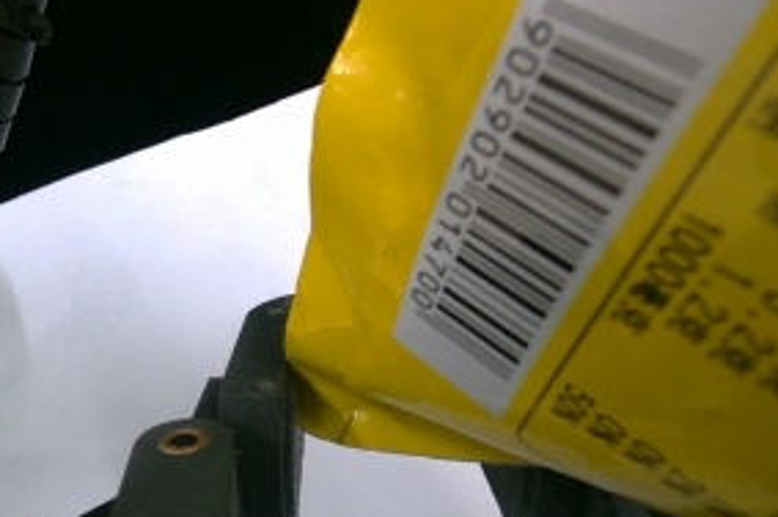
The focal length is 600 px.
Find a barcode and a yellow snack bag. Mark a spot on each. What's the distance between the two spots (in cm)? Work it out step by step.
Barcode: pixel (589, 89), depth ≈ 4.7 cm
Yellow snack bag: pixel (608, 292), depth ≈ 5.1 cm
Gap in the image plane ≈ 1.6 cm
Depth gap = 5.1 - 4.7 = 0.4 cm
Straight-line distance = √(gap in the image plane² + depth gap²) = √(1.6² + 0.4²) = 1.6 cm
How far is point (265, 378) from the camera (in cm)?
8.3
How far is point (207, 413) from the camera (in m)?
0.086
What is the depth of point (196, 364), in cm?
26.9
